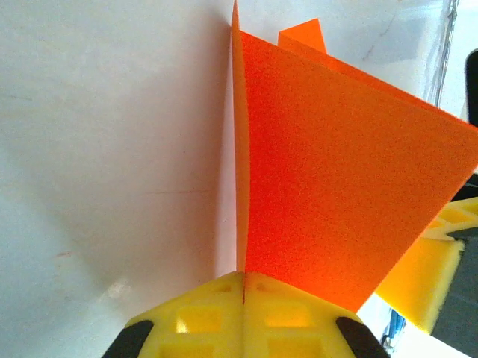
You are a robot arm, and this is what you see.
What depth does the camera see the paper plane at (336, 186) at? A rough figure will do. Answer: 103 mm
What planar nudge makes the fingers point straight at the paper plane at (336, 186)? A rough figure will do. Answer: right 32 mm, up 25 mm
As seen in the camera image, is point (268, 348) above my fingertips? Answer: no
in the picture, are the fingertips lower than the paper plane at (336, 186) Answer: yes
